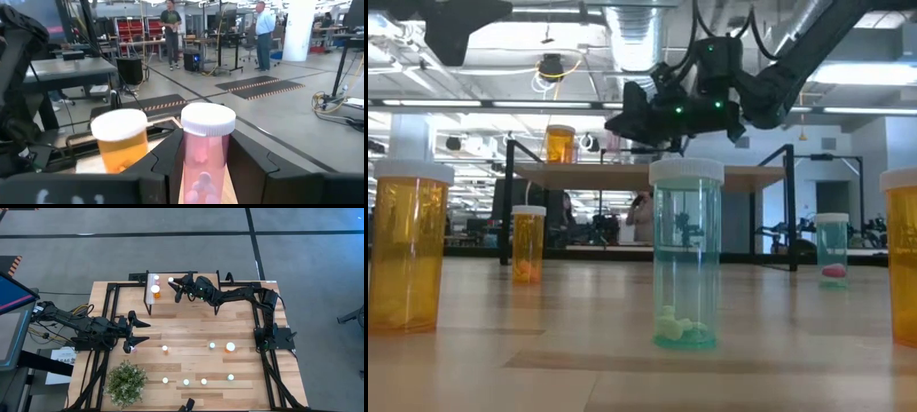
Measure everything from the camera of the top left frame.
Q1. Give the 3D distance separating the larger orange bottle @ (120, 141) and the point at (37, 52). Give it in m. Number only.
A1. 0.474

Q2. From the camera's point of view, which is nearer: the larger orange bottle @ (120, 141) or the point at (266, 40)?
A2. larger orange bottle @ (120, 141)

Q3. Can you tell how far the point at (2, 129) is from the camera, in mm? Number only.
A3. 355

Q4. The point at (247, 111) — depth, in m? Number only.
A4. 2.636

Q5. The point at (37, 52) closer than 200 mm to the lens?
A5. nope

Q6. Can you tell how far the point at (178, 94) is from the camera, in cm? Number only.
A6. 339.0

